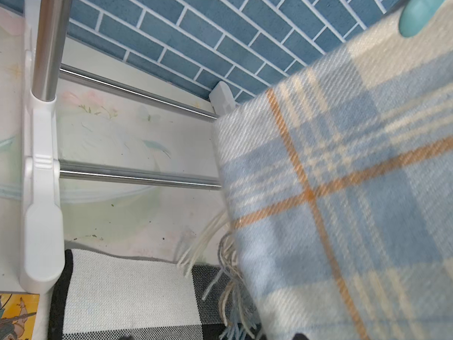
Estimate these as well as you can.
Which way does the checked cloth at (400, 165) travel if it's shoved inward, toward the photo's middle, left or right? Left.
To move the black-and-white knit cloth at (115, 297) to the centre of the picture, should it be slid right or left? Right.
If the photo were rotated 360 degrees, which side would the checked cloth at (400, 165) end up on, left or right? Right.
